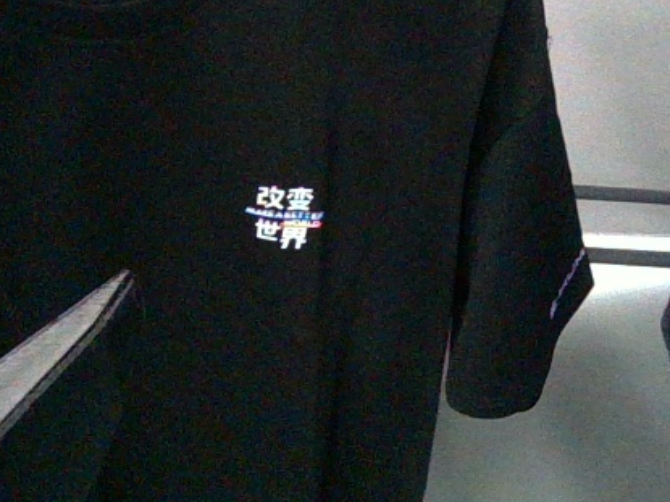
### How far away is the black T-shirt at (304,133) from the hand's fingertips? Answer in cm.
23.0

